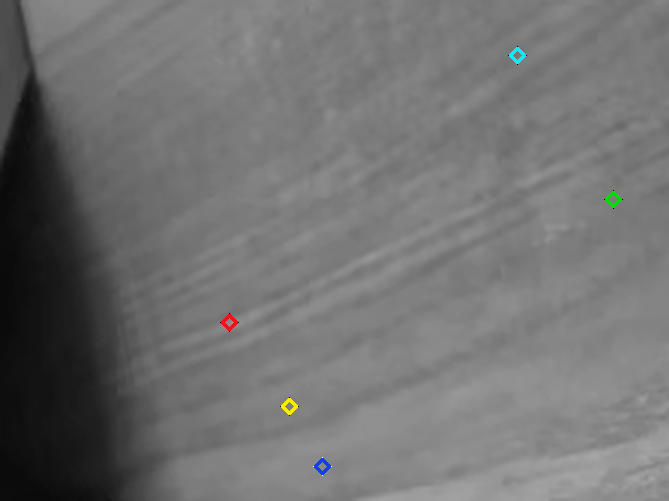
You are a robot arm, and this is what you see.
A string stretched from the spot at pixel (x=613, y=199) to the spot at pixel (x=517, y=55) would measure five centimetres.
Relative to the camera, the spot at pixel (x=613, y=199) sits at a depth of twenty-five centimetres.
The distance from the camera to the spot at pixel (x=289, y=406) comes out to thirty centimetres.
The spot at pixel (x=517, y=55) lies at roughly twenty-seven centimetres from the camera.
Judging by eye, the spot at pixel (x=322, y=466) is twenty-nine centimetres from the camera.
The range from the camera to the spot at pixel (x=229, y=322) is thirty-two centimetres.
